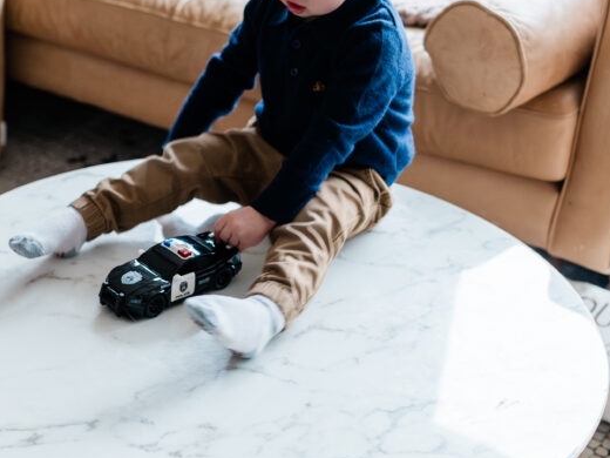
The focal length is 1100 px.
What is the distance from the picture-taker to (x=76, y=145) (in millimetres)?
2314

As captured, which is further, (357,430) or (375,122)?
(375,122)

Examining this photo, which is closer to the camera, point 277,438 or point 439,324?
point 277,438

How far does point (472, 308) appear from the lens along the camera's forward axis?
126 cm

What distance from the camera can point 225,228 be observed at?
1314 millimetres

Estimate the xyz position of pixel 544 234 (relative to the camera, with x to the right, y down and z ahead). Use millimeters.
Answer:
(399, 9, 1855)

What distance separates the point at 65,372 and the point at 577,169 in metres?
0.99

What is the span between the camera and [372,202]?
1.40 metres

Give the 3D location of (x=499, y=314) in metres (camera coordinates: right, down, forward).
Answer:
(0.22, 0.10, 1.26)

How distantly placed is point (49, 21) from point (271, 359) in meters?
1.16

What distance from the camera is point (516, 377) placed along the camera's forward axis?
1154 millimetres

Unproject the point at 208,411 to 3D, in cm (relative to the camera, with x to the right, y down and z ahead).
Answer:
(-9, 18, 106)

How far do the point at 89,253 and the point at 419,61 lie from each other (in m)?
0.72

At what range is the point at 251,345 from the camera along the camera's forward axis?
113 cm

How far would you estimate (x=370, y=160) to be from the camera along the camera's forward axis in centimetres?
142

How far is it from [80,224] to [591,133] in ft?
2.80

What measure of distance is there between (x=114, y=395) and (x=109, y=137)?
1.36 meters

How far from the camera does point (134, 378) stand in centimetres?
110

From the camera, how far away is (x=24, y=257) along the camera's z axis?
1.26m

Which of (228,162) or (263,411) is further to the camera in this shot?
(228,162)

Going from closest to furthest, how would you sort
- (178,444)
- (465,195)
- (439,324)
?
(178,444) → (439,324) → (465,195)

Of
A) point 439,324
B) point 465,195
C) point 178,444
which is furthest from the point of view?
point 465,195

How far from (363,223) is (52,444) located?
0.54m
